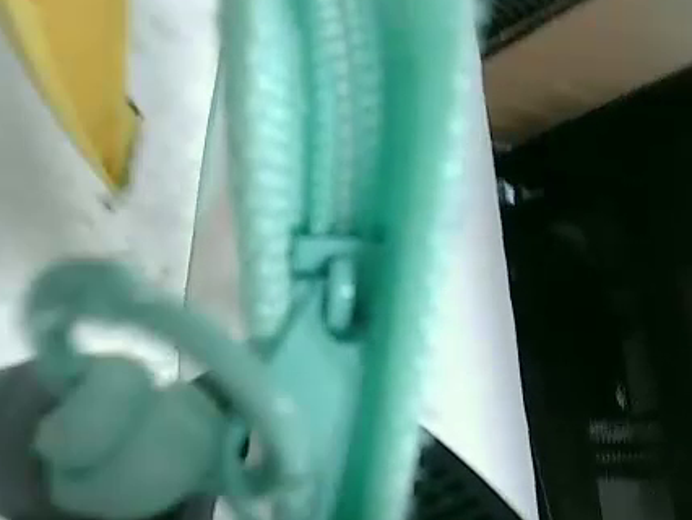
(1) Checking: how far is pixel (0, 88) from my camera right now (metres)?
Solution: 0.292 metres
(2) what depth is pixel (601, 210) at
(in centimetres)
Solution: 67.9 centimetres
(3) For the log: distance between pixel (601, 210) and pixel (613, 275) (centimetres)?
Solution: 6.2 centimetres
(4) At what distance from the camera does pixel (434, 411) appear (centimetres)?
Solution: 51.4 centimetres
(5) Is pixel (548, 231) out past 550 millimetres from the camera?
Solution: yes
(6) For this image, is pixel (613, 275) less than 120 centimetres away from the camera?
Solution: yes
